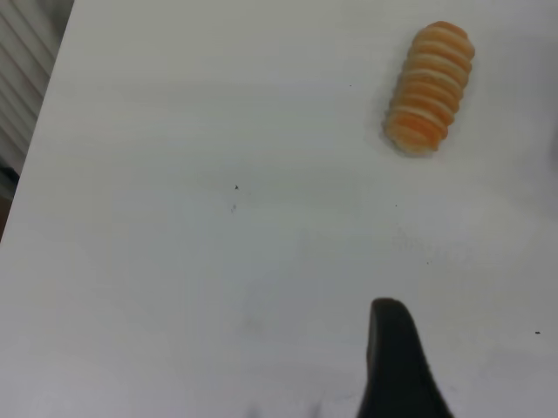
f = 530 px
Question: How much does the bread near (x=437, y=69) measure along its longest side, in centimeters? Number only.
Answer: 13.9

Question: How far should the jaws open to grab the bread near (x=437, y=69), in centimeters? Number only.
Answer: 6.1

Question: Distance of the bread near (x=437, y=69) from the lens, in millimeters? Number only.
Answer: 518

